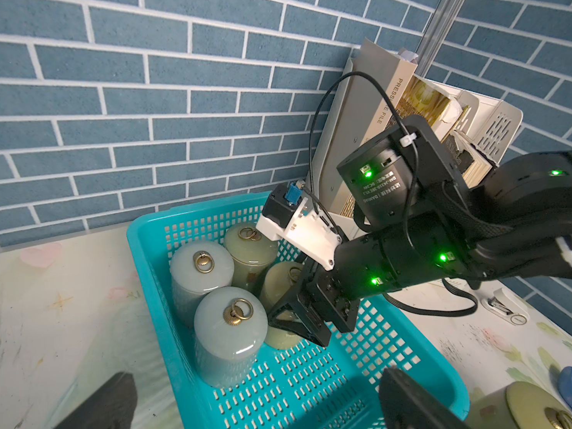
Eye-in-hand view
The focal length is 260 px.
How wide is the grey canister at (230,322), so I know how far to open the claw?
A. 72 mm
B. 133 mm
A
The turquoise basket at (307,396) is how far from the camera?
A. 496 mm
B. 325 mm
B
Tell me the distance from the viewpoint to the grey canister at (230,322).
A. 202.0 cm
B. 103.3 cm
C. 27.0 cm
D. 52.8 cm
C
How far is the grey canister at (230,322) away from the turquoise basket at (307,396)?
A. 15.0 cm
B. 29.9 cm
A
